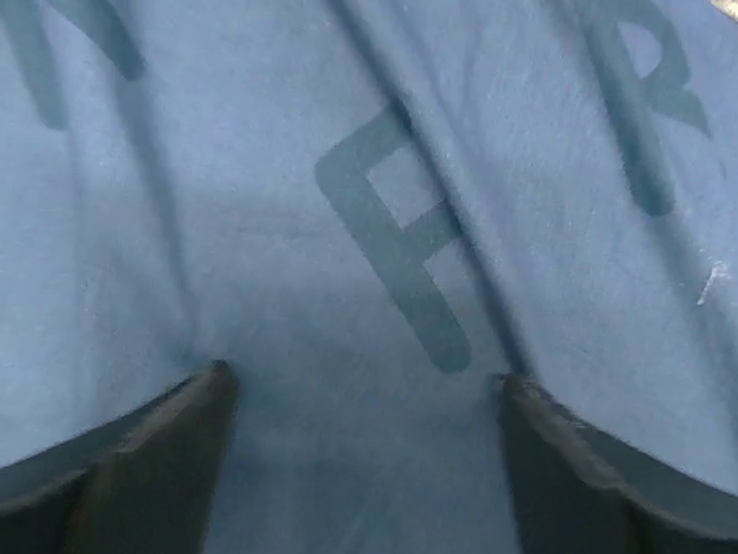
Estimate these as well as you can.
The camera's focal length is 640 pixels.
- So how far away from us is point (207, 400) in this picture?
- Estimated at 13.0 cm.
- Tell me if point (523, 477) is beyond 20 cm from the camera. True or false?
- false
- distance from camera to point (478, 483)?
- Roughly 16.0 cm.
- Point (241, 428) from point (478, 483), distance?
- That's roughly 6.2 cm.
